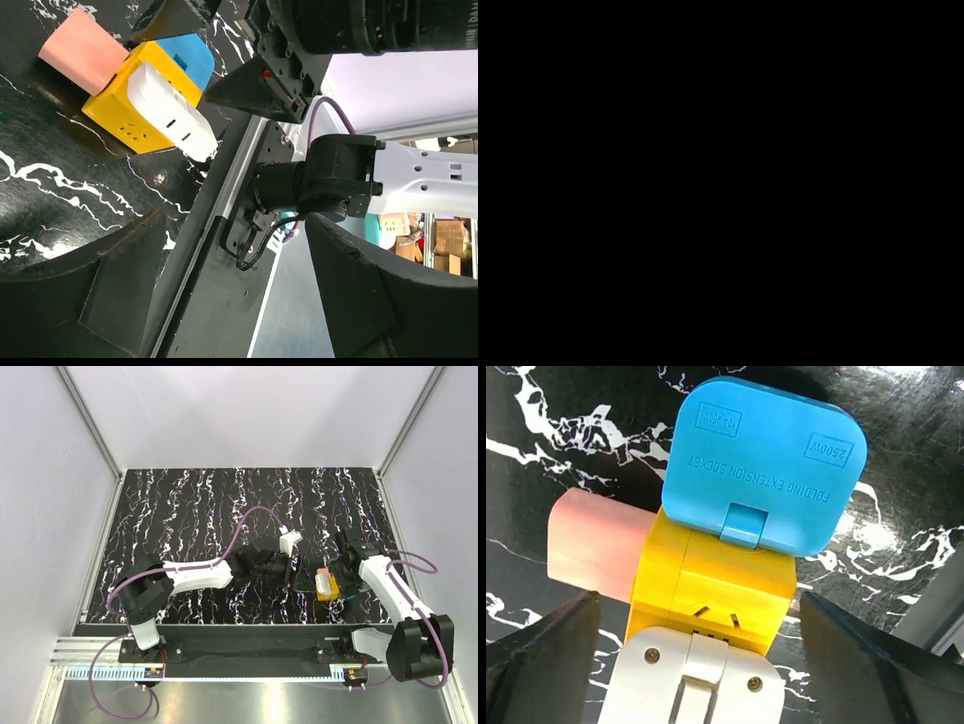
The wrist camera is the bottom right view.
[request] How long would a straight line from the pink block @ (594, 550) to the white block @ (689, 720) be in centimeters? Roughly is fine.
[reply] My estimate is 8cm.
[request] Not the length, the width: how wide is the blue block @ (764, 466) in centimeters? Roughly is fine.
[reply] Around 6cm, I'd say.
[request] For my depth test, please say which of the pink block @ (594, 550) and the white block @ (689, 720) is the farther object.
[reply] My answer is the pink block.
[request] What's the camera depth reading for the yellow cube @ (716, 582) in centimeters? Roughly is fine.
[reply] The camera is 15cm from the yellow cube @ (716, 582).
